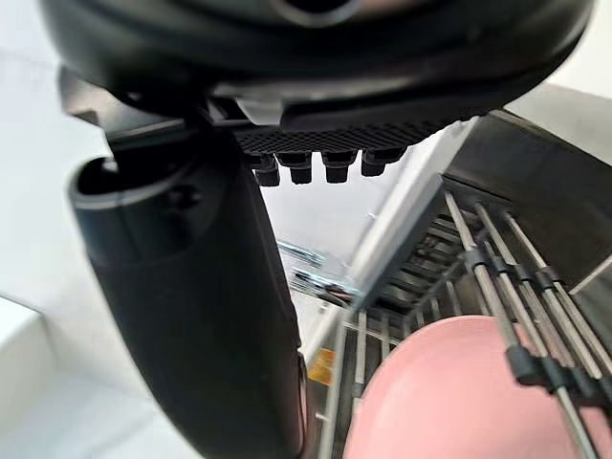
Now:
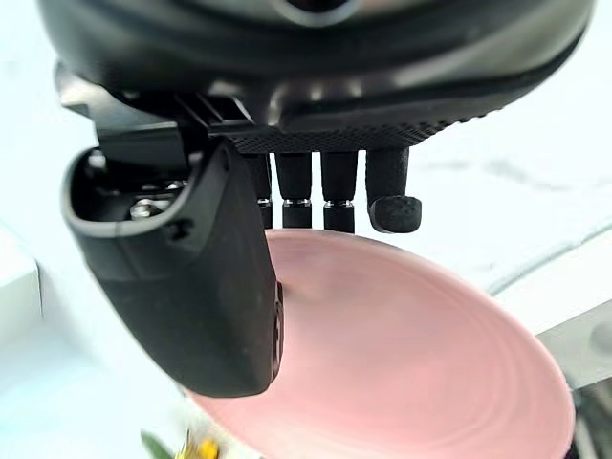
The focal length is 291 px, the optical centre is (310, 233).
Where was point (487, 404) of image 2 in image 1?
hidden
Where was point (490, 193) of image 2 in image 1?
hidden
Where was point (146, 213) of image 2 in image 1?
moved
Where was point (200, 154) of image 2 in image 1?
on the gripper
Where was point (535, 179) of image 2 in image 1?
hidden
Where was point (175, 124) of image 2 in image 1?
on the gripper
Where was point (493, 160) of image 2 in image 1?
hidden
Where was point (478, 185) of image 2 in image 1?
hidden
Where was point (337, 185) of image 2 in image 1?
moved
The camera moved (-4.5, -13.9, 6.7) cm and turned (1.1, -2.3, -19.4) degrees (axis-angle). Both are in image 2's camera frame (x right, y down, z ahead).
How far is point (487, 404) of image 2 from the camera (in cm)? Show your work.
Match in image 1: hidden, so can't triangulate
Depth by eye: about 12.1 cm
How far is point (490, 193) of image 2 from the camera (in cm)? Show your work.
Match in image 1: hidden, so can't triangulate
Depth by eye: about 30.2 cm
